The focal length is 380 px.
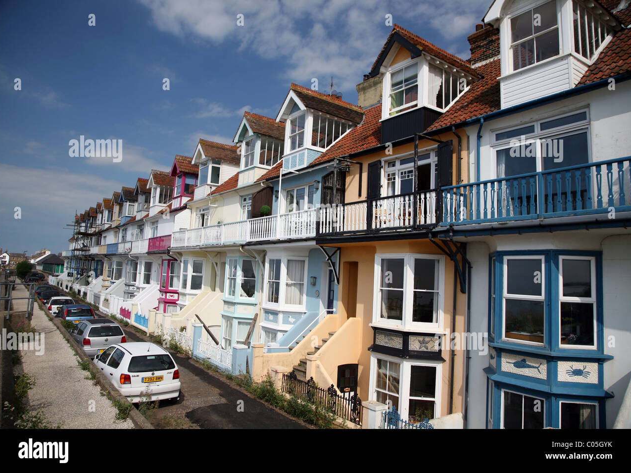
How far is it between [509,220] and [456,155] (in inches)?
118

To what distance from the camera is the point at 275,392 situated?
11.0 metres

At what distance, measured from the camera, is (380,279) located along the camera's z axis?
36.4ft

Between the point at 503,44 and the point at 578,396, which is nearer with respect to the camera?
the point at 578,396

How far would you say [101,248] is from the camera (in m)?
43.4

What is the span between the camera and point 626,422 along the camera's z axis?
5773 millimetres

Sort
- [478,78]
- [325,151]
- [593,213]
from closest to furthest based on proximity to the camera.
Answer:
[593,213] → [478,78] → [325,151]

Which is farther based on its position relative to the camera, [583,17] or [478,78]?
[478,78]

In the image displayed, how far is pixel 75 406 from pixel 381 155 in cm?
1075

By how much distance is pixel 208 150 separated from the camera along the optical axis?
25026 millimetres

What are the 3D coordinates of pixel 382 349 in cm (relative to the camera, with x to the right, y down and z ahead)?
(186, 312, 1042)

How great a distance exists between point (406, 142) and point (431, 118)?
1.01 m

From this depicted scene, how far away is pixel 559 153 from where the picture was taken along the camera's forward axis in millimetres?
8411

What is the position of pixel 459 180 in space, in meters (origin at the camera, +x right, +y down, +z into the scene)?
(3.79, -1.48, 9.98)

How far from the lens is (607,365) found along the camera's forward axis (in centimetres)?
704

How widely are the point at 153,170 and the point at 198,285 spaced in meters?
15.6

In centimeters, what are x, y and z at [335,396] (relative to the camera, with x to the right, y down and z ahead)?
(50, 410, 966)

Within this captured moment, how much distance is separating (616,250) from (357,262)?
759 cm

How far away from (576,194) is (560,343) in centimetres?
303

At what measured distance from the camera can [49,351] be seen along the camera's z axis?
14.3 metres

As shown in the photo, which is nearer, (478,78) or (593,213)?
(593,213)

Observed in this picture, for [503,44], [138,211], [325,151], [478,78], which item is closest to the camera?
[503,44]

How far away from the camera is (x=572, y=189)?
782 centimetres
